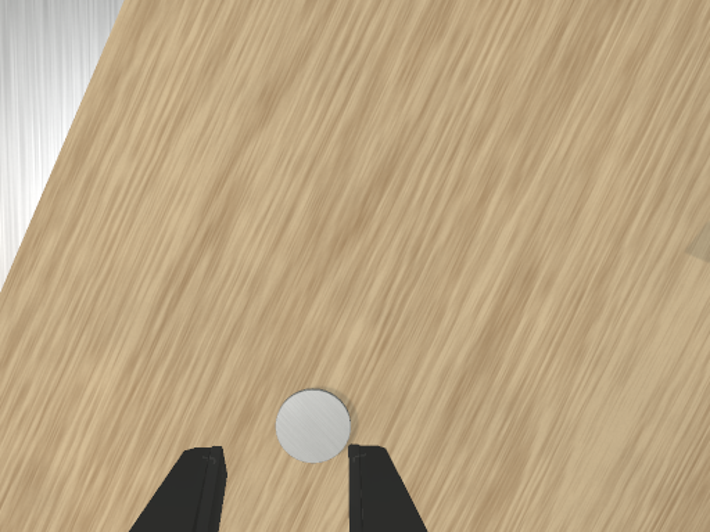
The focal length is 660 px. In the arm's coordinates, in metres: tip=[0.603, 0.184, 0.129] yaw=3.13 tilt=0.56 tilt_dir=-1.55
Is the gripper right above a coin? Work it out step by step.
Coin: pixel (312, 426)
Going straight down, the gripper lands at: (317, 347)
Error right in the image ≈ -0.002 m
Error up in the image ≈ -0.025 m
Image right, in the arm's axes = (cos(yaw), sin(yaw)) = (cos(3.13), sin(3.13)) = (-1.000, 0.012)
Image up, in the arm's axes = (-sin(yaw), cos(yaw)) = (-0.012, -1.000)
Move = error right × image right + error up × image up = -0.002 × (-1.000, 0.012) + (-0.025) × (-0.012, -1.000) = (0.002, 0.025) m
Target = tip + move = (0.603, 0.184) + (0.002, 0.025) = (0.605, 0.209) m
Distance to move = √(0.002² + 0.025²) = 0.025 m
Lined up (within 0.02 m)? 0.025 ≥ 0.02, so no
